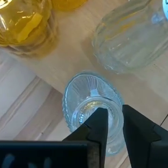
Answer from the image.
Question: Move the end effector until it points at the amber vase seen at <4, 23> — how far in each direction, sideways and vertical?
[A] right: 7.0 centimeters, up: 6.0 centimeters [B] left: 7.0 centimeters, up: 6.0 centimeters [C] left: 7.0 centimeters, down: 6.0 centimeters [D] right: 7.0 centimeters, down: 6.0 centimeters
Answer: B

